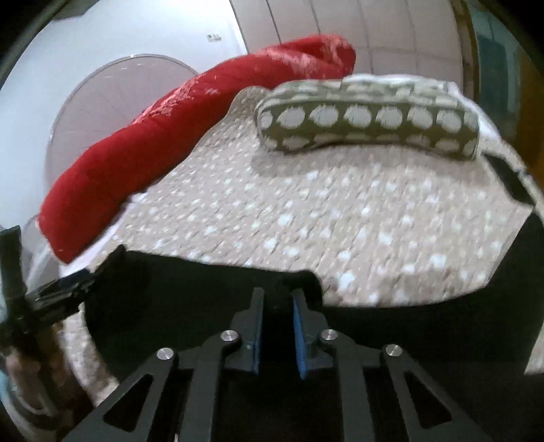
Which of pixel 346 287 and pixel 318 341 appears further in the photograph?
pixel 346 287

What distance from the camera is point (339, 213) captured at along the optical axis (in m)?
0.225

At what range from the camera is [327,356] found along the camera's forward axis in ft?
0.227

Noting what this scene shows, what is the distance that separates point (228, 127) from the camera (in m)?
0.476

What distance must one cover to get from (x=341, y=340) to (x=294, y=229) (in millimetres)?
161

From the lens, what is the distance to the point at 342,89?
31.2 centimetres

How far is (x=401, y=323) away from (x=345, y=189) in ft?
0.587

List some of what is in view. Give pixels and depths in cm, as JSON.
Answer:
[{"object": "pants", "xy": [204, 286], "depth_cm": 18.9}]

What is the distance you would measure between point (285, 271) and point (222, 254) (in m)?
0.080

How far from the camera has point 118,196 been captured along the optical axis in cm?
39.9

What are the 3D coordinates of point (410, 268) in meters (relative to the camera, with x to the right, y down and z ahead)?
(0.122, 0.024, 0.157)

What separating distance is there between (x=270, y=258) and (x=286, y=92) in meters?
0.276

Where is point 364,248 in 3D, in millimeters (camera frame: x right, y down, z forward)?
(87, 6, 186)

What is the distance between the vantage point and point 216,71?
458 millimetres

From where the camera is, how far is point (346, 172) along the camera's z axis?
27.1 centimetres

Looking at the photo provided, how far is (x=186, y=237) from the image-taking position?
0.264m

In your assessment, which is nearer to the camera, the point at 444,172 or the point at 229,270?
the point at 229,270

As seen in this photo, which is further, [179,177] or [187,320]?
[179,177]
